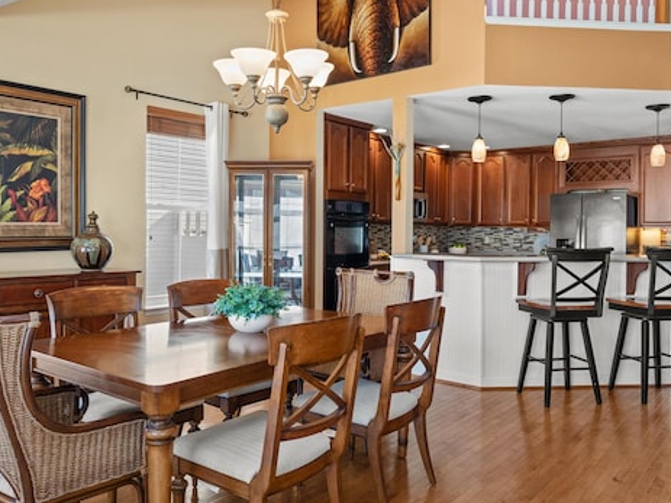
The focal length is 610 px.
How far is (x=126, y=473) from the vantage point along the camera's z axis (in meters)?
2.15

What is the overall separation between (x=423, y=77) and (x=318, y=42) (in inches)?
50.1

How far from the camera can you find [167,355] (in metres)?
2.40

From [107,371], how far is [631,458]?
9.27 ft

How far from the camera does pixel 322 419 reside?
233 centimetres

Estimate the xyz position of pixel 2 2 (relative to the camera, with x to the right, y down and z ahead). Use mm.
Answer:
(-2204, -1647, 3880)

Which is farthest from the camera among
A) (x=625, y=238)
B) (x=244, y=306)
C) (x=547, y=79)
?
(x=625, y=238)

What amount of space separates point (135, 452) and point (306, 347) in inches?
28.5

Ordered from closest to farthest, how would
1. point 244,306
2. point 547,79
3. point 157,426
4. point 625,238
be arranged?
point 157,426
point 244,306
point 547,79
point 625,238

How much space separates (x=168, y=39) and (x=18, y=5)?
4.31 feet

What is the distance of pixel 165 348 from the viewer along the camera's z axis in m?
2.53

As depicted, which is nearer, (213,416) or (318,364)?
(318,364)

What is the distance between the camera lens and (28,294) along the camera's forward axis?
377cm

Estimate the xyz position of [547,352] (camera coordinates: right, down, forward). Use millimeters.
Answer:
(1503, 719, 4455)

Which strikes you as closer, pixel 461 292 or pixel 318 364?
pixel 318 364

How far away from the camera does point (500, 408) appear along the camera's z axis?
14.3ft

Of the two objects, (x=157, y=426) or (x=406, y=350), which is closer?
(x=157, y=426)

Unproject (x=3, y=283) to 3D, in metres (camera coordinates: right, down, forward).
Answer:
(-2.02, 0.19, 3.65)

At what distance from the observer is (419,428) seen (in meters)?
3.03

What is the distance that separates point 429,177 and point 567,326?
3.94m

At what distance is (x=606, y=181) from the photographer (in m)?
7.68

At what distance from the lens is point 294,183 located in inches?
226

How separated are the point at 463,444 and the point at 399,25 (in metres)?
3.44
